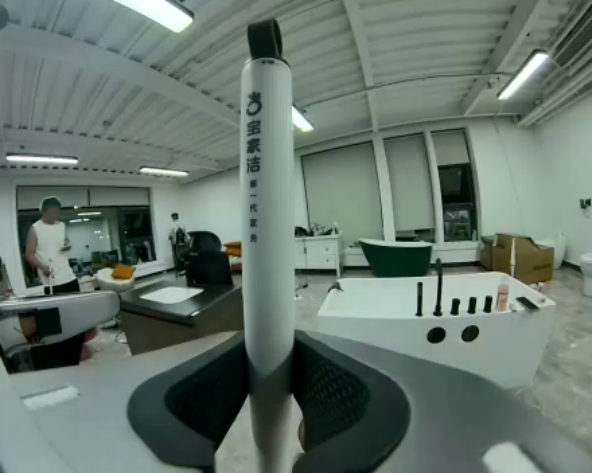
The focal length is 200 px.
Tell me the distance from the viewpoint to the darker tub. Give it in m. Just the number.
3.05
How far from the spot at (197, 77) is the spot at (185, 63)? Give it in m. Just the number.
0.24
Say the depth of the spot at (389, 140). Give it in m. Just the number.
3.48
